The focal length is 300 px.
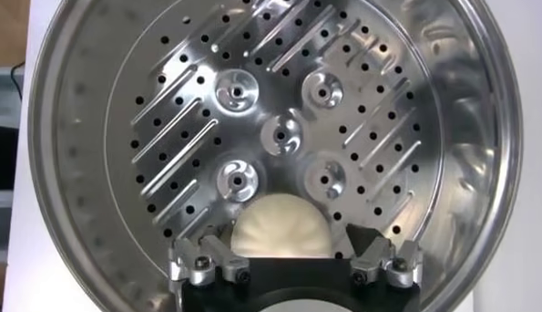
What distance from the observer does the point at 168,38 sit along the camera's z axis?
0.255 m

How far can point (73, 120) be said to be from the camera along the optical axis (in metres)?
0.203

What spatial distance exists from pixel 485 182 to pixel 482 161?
16 millimetres

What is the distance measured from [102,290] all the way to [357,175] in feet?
0.636

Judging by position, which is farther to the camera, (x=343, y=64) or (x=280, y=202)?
(x=343, y=64)

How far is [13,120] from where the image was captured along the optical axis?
84.9 cm

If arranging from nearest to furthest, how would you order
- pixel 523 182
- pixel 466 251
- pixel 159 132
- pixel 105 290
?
pixel 105 290
pixel 466 251
pixel 159 132
pixel 523 182

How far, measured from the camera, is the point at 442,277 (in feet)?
0.613

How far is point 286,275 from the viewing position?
0.147 metres

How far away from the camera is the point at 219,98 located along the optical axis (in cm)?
25.1

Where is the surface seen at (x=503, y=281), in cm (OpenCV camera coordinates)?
(31.1, 16.8, 39.2)

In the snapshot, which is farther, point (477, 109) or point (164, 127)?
point (164, 127)

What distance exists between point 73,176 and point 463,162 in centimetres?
27.5

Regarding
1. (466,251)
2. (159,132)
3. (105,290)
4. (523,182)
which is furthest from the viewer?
(523,182)

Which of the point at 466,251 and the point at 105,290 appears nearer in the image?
the point at 105,290

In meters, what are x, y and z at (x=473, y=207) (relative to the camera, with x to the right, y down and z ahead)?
(0.138, 0.035, 0.202)

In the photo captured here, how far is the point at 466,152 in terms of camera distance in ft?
0.726

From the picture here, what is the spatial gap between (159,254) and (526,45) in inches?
21.81

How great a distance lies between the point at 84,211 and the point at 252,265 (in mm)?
120

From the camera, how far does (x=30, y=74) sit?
38.7cm

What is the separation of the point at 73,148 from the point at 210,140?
0.310 feet

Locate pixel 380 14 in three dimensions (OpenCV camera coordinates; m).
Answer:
(0.094, -0.121, 0.258)

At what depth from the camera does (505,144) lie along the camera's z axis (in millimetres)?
187
